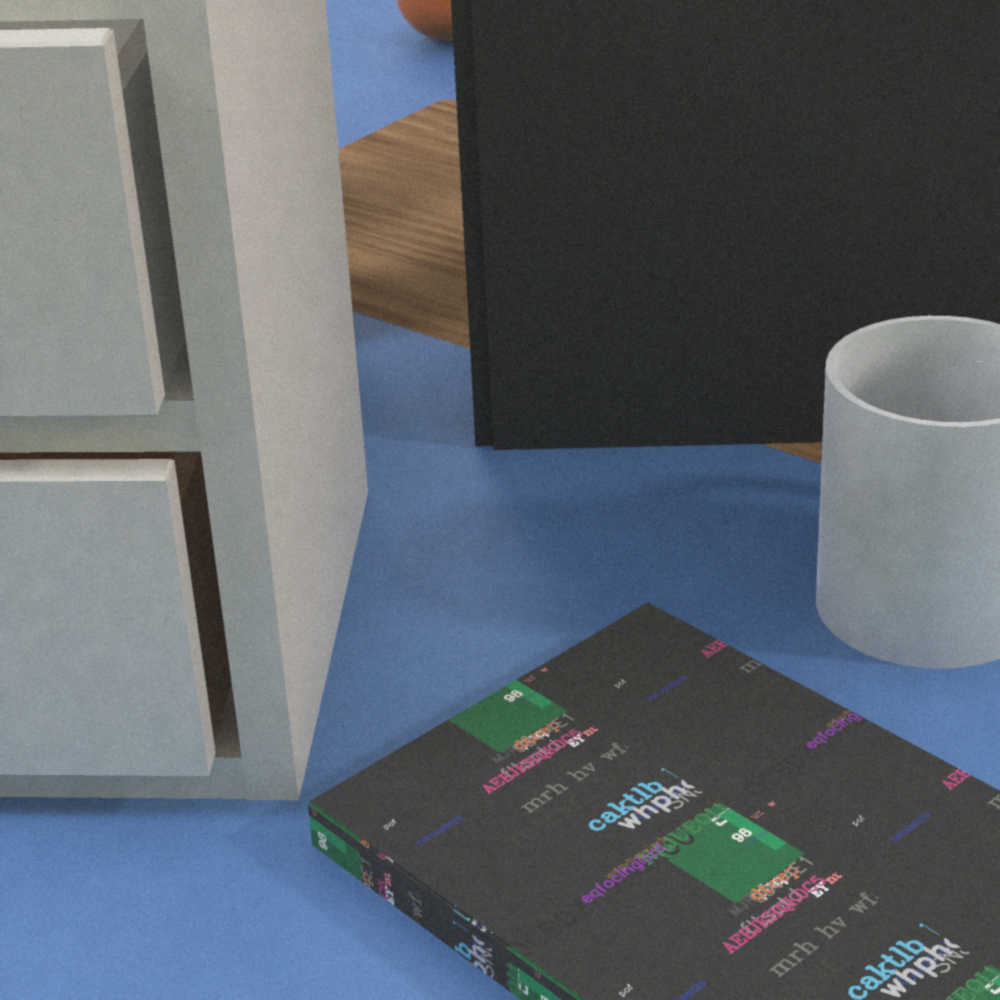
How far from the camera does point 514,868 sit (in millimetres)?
638

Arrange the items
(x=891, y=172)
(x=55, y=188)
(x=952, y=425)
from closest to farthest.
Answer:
(x=55, y=188)
(x=952, y=425)
(x=891, y=172)

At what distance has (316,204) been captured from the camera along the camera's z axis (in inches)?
29.00

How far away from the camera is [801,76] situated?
0.800 m

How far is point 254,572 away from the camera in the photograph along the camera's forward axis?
65.2 cm

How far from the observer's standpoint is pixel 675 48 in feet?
2.611

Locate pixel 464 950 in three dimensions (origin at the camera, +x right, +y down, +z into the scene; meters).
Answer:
(-0.011, 0.134, 0.630)

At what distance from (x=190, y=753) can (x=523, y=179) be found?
0.906 ft

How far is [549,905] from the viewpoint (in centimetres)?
62.4

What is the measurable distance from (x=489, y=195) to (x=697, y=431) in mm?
136

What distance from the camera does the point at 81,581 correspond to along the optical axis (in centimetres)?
64.3

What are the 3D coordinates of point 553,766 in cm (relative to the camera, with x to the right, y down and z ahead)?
(1.7, 8.5, 67.9)

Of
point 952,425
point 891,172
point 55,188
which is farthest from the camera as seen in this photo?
point 891,172

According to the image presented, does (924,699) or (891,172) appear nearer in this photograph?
(924,699)

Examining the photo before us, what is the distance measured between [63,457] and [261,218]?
0.828 feet

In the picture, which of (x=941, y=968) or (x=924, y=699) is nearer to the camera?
(x=941, y=968)

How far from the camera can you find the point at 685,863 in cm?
63.7

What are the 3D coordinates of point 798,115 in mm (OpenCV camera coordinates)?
(114, -147, 808)

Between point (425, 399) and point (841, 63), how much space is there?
0.790 ft

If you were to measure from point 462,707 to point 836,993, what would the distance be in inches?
7.65

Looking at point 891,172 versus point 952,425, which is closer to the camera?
point 952,425

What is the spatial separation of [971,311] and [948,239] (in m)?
0.034

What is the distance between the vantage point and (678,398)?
0.874 meters
